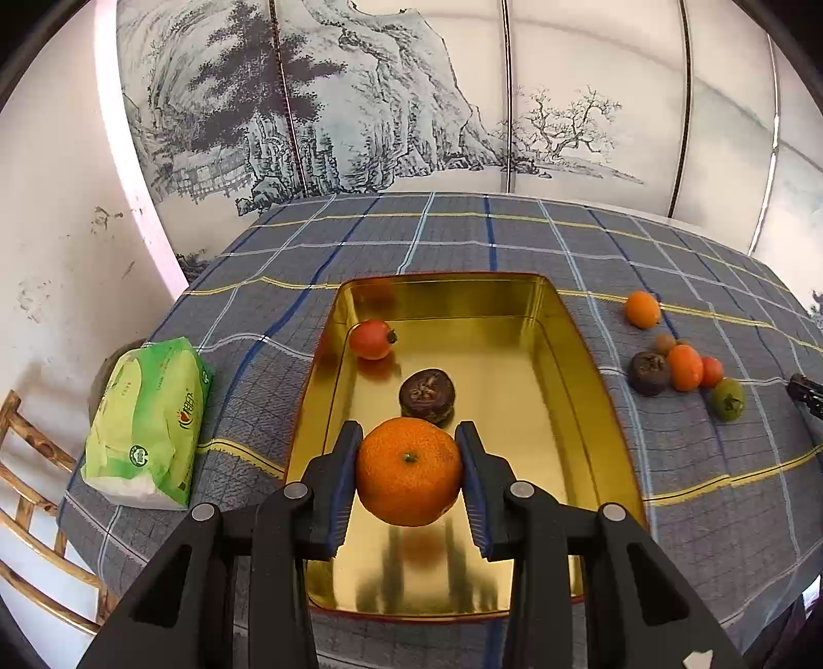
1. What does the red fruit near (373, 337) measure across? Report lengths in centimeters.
3.2 cm
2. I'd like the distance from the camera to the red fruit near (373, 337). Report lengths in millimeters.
240 mm
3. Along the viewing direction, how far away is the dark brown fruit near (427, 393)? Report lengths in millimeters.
204 mm
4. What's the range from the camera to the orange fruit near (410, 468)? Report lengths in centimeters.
9.3 cm
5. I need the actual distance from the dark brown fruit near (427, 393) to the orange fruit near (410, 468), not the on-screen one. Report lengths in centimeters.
11.2 cm
